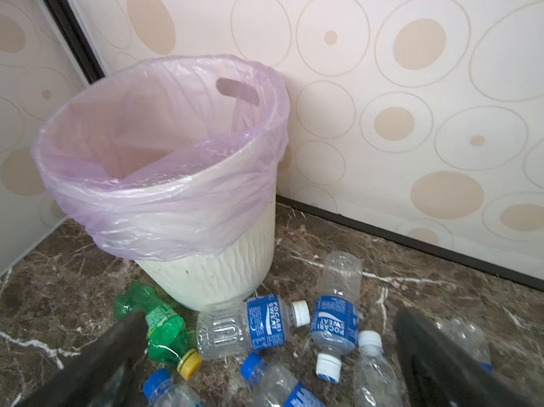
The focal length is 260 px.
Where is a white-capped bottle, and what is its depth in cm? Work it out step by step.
Position in the image: (252, 325)
Endpoints: (197, 339), (309, 311)
Apparent span = sqrt((309 - 197)^2 + (339 - 311)^2) = 115 px
Actual span: about 16.0 cm
Distance = focal length * actual span / apparent span = 260 * 16.0 / 115 = 36.2 cm
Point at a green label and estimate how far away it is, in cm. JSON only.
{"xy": [158, 316], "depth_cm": 36.8}
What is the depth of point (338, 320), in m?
0.347
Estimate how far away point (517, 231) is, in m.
0.420
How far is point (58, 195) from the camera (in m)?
0.219
